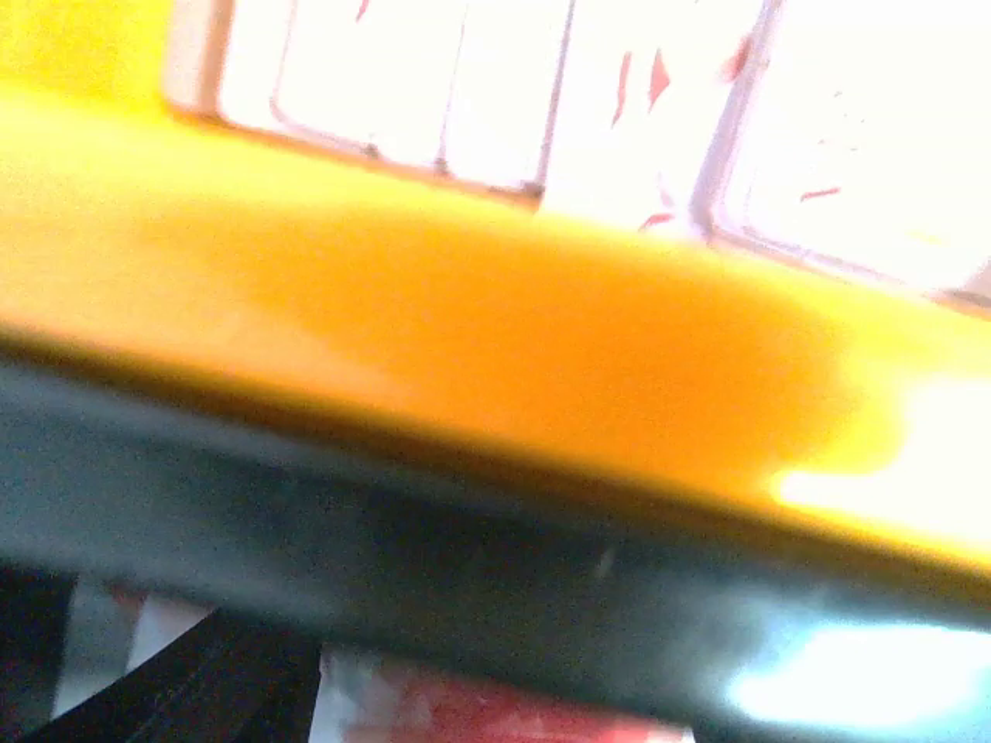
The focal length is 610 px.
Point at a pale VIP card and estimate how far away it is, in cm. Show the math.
Position in the image: (511, 61)
Edge pixels: (455, 78), (554, 96)
Size in pixels = √((554 − 455)² + (96 − 78)²) = 101 px
Physical size ≈ 1.4 cm
Distance from the camera = focal length × physical size / size in pixels = 610 × 1.4 / 101 = 8.5 cm
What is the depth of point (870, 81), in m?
0.083
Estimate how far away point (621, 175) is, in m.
0.085
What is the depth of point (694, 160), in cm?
8.5
